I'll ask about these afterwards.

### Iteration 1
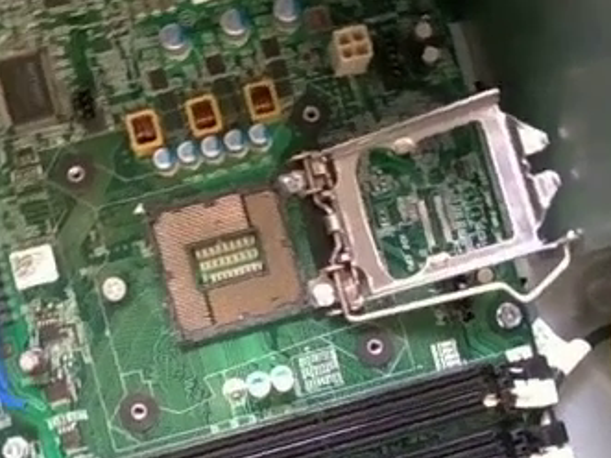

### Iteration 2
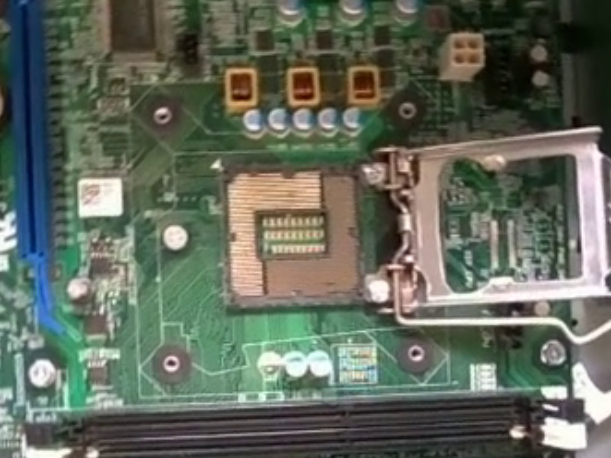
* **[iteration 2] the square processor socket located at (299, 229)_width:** 1.5 in.
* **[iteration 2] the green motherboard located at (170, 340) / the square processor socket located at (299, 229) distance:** 2.0 in.
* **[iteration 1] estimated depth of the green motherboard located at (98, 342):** 8.8 in.
